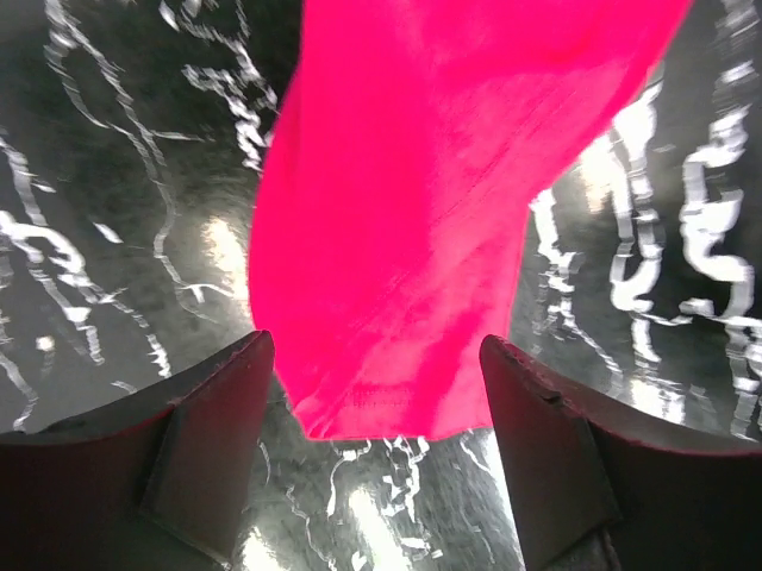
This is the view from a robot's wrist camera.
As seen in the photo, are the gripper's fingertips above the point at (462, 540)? yes
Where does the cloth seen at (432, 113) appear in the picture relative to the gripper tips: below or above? above
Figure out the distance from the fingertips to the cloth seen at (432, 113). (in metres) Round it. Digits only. 0.08
